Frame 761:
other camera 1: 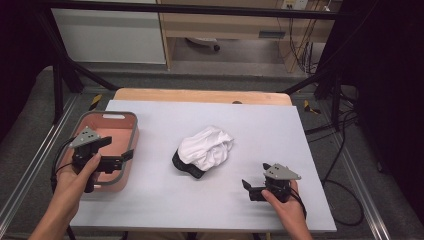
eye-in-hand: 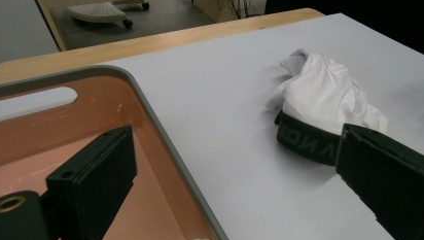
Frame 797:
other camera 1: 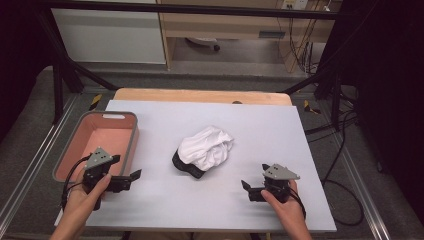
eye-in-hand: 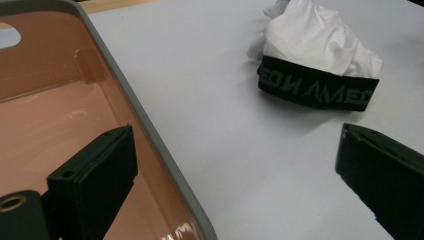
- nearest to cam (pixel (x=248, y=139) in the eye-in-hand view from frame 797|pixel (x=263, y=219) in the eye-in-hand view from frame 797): Pixel (x=263, y=219) in the eye-in-hand view from frame 797.
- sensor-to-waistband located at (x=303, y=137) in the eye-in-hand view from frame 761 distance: 24.5 centimetres.
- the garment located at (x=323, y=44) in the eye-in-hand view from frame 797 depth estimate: 22.8 centimetres.
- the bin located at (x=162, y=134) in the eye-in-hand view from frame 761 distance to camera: 17.6 centimetres.
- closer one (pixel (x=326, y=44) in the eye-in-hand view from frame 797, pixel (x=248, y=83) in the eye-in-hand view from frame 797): Pixel (x=326, y=44) in the eye-in-hand view from frame 797.
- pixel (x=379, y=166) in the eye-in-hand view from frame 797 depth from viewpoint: 7.1 centimetres.
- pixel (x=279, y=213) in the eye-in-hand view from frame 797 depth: 18.1 centimetres.
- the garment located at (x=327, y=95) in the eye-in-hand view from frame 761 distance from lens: 27.3 centimetres.
